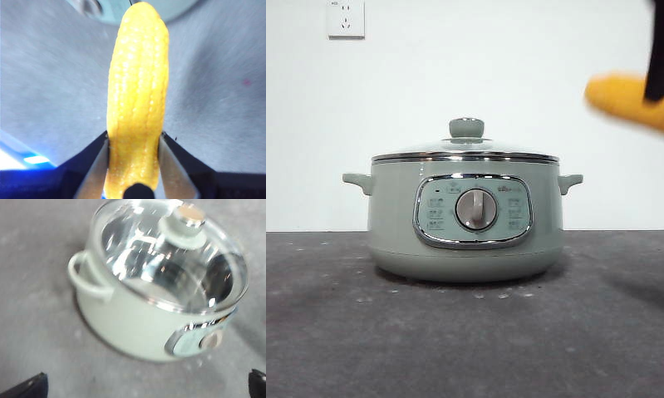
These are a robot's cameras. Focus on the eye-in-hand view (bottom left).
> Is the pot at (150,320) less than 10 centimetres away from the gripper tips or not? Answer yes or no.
No.
